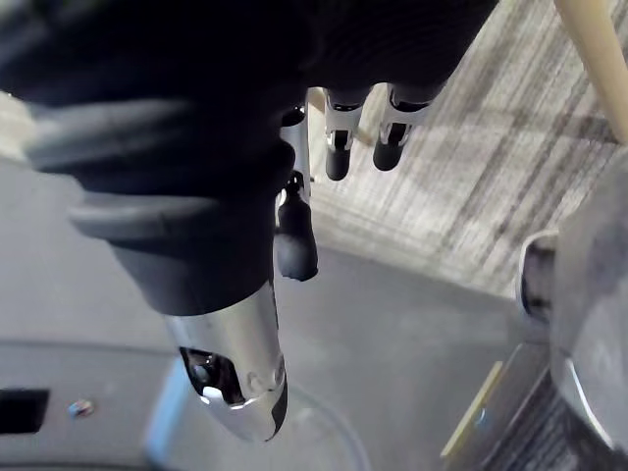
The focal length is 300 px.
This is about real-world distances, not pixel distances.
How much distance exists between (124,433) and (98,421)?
14mm

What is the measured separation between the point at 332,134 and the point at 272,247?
0.420 ft

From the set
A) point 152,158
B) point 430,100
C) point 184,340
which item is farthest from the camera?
point 430,100

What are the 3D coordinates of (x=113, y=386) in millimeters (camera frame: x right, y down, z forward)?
(-91, 65, 139)

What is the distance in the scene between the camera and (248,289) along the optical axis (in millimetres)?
66

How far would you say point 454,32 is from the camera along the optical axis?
66 millimetres

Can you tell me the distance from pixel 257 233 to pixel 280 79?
29mm

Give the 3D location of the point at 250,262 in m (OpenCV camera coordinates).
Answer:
(-0.012, 0.003, 0.064)

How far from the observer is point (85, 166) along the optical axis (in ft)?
0.158

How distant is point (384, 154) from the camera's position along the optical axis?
0.176m

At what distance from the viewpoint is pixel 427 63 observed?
74 mm

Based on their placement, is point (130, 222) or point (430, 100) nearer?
point (130, 222)

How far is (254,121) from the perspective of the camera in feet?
0.165

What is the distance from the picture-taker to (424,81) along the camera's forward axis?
0.083 metres

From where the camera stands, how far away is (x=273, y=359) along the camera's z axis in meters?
0.079

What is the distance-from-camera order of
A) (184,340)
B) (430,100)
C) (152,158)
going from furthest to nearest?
(430,100), (184,340), (152,158)

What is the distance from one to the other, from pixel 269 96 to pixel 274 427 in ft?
0.284

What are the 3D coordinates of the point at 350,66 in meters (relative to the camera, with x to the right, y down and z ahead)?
(0.010, -0.041, 0.067)

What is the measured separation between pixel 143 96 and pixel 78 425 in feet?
0.536

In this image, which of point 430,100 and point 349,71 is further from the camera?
point 430,100

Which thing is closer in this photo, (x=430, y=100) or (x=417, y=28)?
(x=417, y=28)

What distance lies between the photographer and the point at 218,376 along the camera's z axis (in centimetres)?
7.2

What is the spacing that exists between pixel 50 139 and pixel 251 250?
0.037 m
